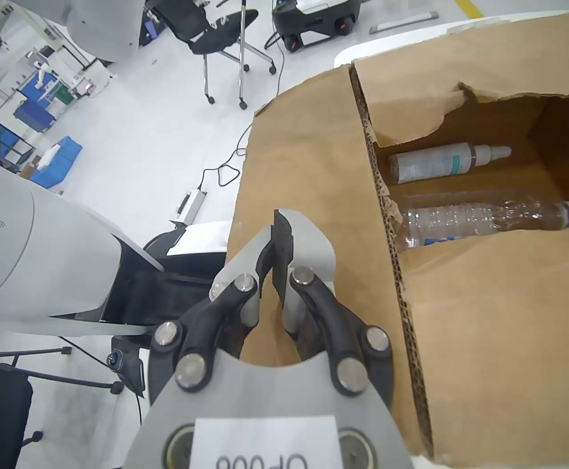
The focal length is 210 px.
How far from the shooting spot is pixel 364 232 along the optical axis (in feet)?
0.413

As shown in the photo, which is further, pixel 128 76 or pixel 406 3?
pixel 128 76

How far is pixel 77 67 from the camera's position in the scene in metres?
3.390

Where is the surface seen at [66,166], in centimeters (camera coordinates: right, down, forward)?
(-229.6, -67.3, 223.4)

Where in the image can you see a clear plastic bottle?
(480, 220)

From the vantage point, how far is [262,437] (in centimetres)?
4.8

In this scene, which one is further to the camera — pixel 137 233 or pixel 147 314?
pixel 137 233

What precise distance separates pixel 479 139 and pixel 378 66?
16.1 centimetres

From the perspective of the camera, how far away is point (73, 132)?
2.765 metres

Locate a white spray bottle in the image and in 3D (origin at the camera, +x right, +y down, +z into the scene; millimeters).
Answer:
[445, 162], at (205, -78, 245)

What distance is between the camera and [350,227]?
5.18 inches

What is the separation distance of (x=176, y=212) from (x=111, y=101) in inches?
108.28

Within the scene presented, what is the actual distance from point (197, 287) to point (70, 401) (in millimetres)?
1208

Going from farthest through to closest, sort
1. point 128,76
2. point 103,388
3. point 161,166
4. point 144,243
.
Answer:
point 128,76, point 161,166, point 144,243, point 103,388

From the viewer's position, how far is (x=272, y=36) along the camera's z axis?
2.065 metres

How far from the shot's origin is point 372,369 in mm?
63

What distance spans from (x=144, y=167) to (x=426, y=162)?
2024mm

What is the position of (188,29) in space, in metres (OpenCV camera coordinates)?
(-0.586, -1.331, 1.351)

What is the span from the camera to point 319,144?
174 millimetres
